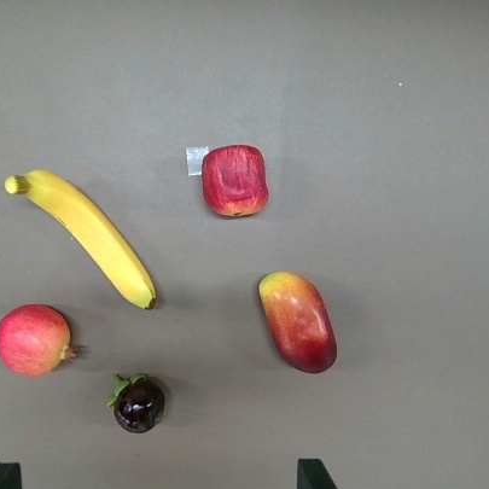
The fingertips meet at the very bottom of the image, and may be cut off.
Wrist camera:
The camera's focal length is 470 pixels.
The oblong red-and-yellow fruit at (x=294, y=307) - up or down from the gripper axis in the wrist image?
It's up.

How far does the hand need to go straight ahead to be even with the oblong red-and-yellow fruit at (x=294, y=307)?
Around 33 cm to go.

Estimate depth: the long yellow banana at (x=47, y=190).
48 cm, roughly.

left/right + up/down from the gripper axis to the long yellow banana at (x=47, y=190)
It's 14 cm left and 14 cm up.

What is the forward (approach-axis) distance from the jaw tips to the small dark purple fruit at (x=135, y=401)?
Around 35 cm to go.

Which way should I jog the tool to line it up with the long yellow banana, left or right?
Left.

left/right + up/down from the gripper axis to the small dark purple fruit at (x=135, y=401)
It's 5 cm left and 9 cm down.

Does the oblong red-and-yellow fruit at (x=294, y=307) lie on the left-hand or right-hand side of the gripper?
For the oblong red-and-yellow fruit at (x=294, y=307), it's right.

